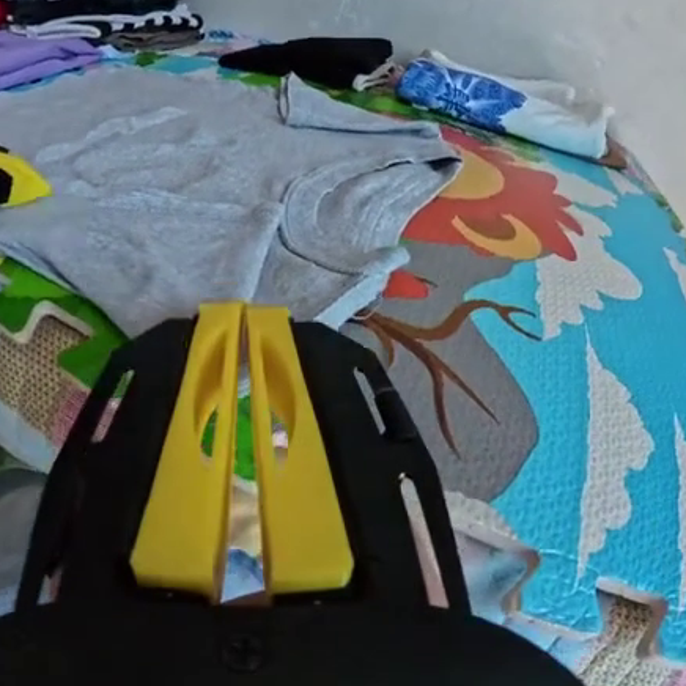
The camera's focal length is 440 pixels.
(1) Please tell me whether the point at x=117, y=123 or the point at x=468, y=10 is farther from the camera.
Solution: The point at x=468, y=10
(2) Please tell me whether the point at x=115, y=41 or the point at x=167, y=276 is farther from the camera.
Solution: The point at x=115, y=41
(3) Please tell me whether the point at x=425, y=51 or the point at x=81, y=167 is farther from the camera.
Solution: The point at x=425, y=51
